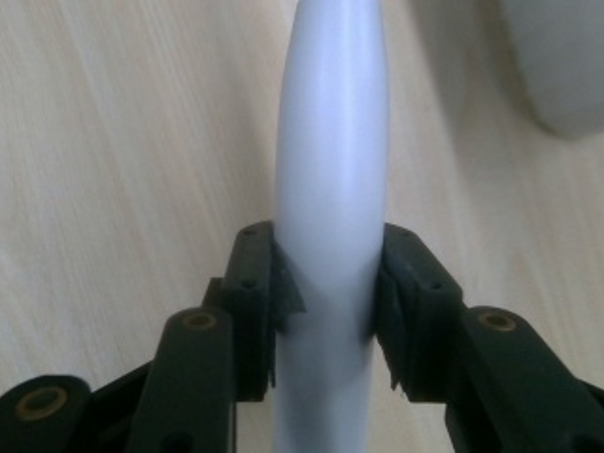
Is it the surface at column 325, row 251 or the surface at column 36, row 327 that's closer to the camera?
The surface at column 325, row 251
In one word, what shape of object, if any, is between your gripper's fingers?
Cylinder
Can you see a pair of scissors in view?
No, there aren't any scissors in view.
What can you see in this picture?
My black gripper jaws are on either side of a smooth, whitish tapered cylinder above a pale wood-grain surface, with part of another whitish object in the top right corner.
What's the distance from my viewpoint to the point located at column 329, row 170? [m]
~0.08 m
